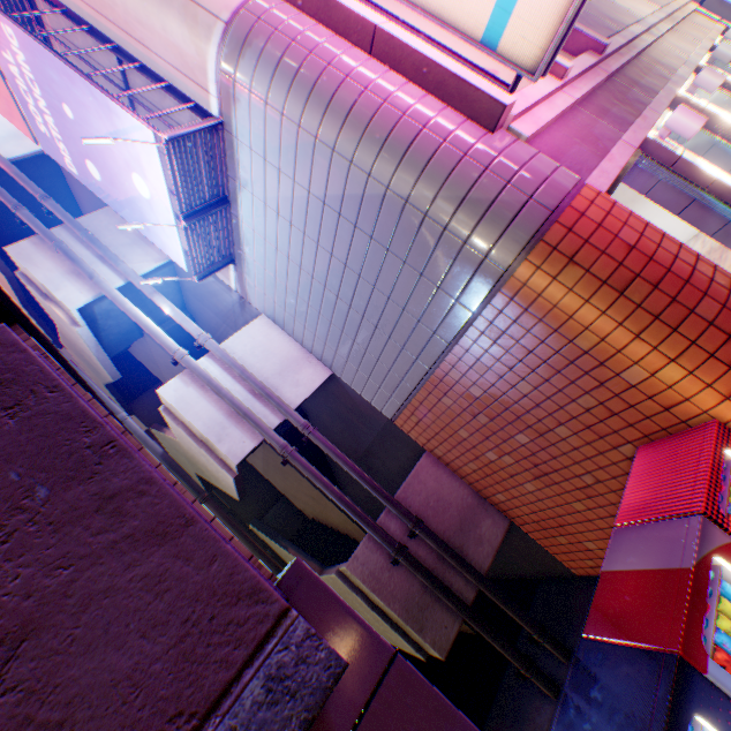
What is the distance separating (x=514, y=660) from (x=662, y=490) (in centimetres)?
400

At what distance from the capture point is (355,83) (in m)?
4.18

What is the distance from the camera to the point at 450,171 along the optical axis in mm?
3966

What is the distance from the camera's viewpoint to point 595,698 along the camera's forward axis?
8.78 ft

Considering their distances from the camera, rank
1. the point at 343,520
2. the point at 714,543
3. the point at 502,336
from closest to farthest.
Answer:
the point at 714,543 → the point at 502,336 → the point at 343,520

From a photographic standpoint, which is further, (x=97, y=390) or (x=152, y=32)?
(x=97, y=390)

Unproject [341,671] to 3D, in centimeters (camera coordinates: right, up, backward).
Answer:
(-5, -67, -81)

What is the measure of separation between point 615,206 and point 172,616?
489cm

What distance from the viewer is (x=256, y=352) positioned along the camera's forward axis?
7.73m

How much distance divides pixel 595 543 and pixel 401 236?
5.75 metres

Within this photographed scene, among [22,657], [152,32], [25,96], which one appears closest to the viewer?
[22,657]

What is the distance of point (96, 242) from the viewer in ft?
25.1

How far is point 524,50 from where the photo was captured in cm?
411

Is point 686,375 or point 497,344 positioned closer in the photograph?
point 686,375

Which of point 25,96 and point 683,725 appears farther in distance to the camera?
point 25,96

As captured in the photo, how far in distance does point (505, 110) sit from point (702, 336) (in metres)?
2.98

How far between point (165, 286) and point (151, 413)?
325 inches

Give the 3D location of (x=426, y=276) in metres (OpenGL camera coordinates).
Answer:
(0.78, 1.14, -4.71)

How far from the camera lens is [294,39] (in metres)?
4.34

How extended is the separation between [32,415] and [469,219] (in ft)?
13.2

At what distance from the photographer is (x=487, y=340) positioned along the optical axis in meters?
4.76

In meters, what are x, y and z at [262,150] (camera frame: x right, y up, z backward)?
(-1.43, 2.98, -5.12)

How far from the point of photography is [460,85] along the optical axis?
3.97 metres
